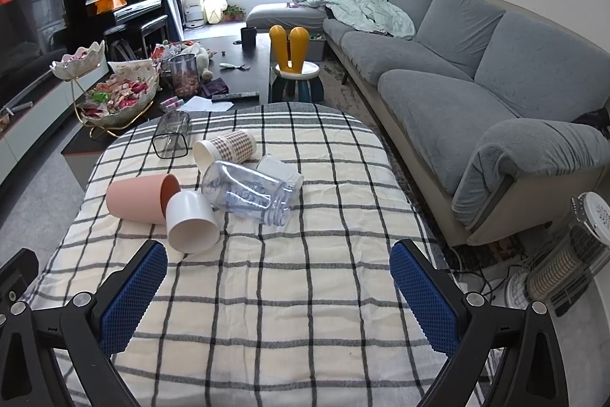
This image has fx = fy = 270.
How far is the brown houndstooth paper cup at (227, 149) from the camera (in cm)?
45.9
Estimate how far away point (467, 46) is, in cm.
113.4
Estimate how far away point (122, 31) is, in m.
2.093
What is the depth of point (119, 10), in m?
1.788
